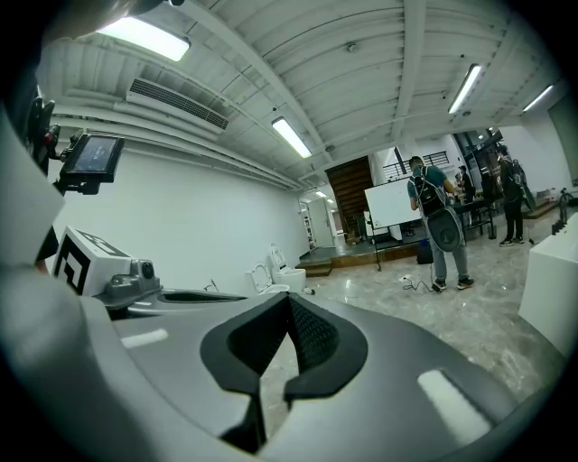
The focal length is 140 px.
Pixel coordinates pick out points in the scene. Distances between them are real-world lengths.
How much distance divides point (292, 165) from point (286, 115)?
1701 mm

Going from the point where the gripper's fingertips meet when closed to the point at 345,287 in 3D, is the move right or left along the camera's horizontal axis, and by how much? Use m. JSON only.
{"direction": "right", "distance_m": 0.985}

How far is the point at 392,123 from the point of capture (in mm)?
2058

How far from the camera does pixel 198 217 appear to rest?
5.774ft

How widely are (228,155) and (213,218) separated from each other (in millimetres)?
1024

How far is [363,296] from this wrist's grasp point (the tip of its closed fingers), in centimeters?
215.8

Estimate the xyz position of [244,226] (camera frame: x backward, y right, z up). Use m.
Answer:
(-2.520, -0.867, -0.001)

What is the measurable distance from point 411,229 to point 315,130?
4.048m

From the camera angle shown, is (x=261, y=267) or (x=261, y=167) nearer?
(x=261, y=267)

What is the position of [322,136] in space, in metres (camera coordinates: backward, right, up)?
(-2.415, 0.667, 1.801)

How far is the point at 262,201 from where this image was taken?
10.314 ft

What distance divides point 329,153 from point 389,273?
282.3cm

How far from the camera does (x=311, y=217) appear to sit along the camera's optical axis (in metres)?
5.509

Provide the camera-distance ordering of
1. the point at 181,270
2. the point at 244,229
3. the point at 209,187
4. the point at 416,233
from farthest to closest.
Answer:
1. the point at 416,233
2. the point at 244,229
3. the point at 209,187
4. the point at 181,270

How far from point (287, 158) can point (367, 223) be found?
290.6 cm

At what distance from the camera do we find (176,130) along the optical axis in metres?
1.124

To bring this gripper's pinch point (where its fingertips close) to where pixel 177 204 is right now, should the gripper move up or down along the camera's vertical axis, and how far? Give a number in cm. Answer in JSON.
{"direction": "up", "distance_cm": 34.4}

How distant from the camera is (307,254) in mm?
4641

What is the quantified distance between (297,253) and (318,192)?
268.3cm

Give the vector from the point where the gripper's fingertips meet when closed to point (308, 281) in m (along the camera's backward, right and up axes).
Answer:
(-2.780, 0.424, -1.198)

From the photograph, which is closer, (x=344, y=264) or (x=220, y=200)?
(x=220, y=200)

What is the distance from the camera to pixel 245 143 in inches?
86.47

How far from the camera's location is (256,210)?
292.3 cm

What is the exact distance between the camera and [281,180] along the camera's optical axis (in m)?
3.402

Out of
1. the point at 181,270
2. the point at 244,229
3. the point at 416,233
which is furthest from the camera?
the point at 416,233

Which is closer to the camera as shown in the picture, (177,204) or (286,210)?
(177,204)

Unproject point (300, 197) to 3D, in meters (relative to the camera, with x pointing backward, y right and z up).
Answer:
(-5.187, 0.409, 1.119)
